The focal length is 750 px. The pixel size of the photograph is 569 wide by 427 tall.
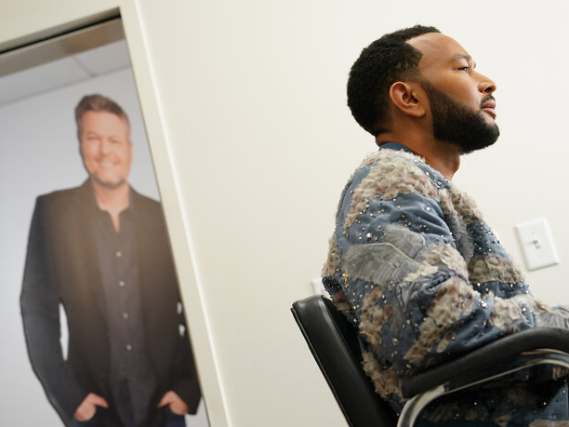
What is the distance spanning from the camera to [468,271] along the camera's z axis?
4.02 feet

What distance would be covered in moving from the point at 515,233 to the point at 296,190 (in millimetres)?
617

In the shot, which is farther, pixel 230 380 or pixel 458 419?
pixel 230 380

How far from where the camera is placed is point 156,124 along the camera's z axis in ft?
7.48

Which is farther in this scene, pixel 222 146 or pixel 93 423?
pixel 93 423

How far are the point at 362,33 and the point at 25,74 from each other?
2.37 m

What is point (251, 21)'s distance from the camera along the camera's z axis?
2295 millimetres

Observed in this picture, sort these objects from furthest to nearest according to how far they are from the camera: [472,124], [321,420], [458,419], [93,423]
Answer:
[93,423] → [321,420] → [472,124] → [458,419]

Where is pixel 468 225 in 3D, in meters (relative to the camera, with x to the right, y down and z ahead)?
(0.31, 0.02, 1.27)

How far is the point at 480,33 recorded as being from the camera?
220cm

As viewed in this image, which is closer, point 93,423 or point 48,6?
point 48,6

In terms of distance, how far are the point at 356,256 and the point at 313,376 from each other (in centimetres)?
104

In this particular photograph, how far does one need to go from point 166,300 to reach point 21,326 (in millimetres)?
825

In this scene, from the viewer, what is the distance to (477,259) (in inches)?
49.3

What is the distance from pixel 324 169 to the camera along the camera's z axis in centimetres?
218

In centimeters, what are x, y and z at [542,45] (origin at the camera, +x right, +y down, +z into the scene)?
(73, -48, 218)

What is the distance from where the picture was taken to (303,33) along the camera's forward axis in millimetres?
2266

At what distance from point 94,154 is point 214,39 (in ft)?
6.40

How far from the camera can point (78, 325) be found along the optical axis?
3.87 meters

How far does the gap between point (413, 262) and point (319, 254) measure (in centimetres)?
107

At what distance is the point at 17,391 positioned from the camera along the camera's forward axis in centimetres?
389

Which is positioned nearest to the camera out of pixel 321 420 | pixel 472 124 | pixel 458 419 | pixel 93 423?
pixel 458 419

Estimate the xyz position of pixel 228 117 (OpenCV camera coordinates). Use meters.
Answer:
(-0.17, -0.29, 2.25)
